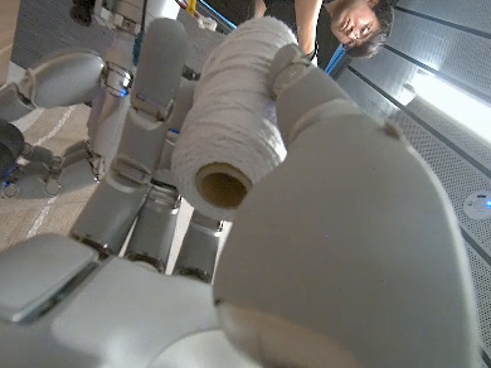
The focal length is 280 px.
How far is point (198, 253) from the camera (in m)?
0.127
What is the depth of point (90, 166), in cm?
26.8
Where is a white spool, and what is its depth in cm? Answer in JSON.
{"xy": [229, 146], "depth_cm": 10.2}
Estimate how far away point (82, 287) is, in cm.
6.3
